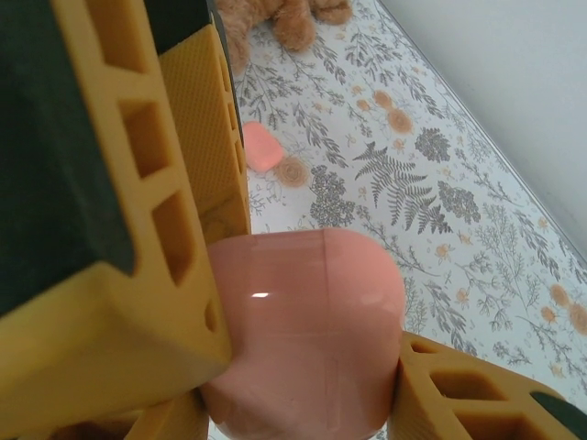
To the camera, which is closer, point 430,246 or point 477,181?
point 430,246

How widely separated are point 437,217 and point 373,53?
0.28 meters

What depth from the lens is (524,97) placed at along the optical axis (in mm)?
544

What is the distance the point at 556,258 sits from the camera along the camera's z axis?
507 millimetres

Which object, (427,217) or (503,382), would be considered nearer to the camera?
(503,382)

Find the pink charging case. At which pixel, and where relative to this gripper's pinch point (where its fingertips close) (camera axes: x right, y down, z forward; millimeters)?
(307, 330), offset (2, -16, -34)

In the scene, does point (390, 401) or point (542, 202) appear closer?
point (390, 401)

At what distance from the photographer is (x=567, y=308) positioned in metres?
0.48

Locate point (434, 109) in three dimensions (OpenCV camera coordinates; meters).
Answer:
(0.212, -0.167, 0.546)

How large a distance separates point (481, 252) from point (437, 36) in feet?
1.25

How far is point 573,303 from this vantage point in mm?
485

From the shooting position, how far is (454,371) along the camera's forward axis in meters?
0.07

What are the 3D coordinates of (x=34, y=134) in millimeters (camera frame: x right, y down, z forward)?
(-26, -8, 35)

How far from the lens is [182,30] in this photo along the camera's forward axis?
0.288 ft

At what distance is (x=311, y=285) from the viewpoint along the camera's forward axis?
0.06 metres

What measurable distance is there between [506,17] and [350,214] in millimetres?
383

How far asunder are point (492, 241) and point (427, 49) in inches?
14.20

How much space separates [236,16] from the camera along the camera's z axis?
0.41m
